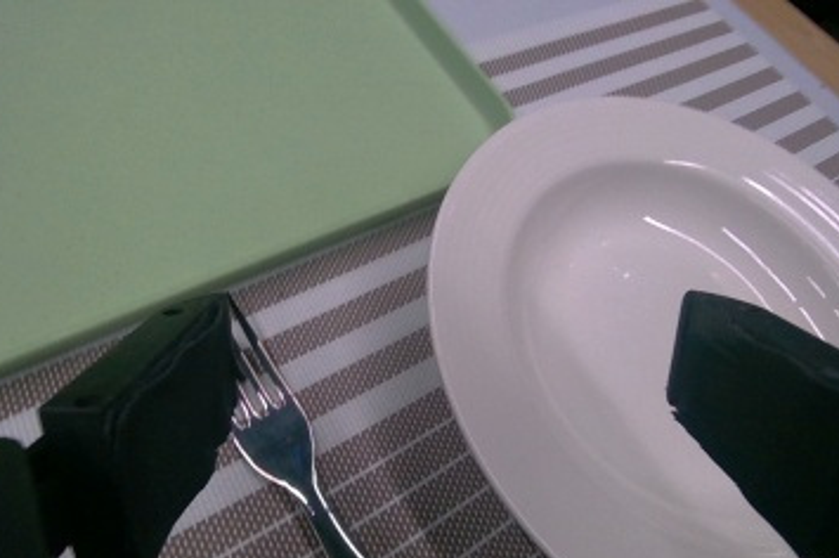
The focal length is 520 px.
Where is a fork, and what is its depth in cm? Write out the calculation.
Pixel: (270, 429)
Edges: (249, 460), (310, 429)
Span in pixels = √((310 − 249)² + (460 − 429)²) = 68 px
Physical span ≈ 2.1 cm
Distance = focal length × physical span ÷ span in pixels = 520 × 2.1 ÷ 68 = 16.1 cm
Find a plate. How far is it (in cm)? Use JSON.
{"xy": [622, 204], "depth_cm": 22.8}
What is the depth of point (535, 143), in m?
0.21
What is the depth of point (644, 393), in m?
0.20
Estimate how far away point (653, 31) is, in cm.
32.0
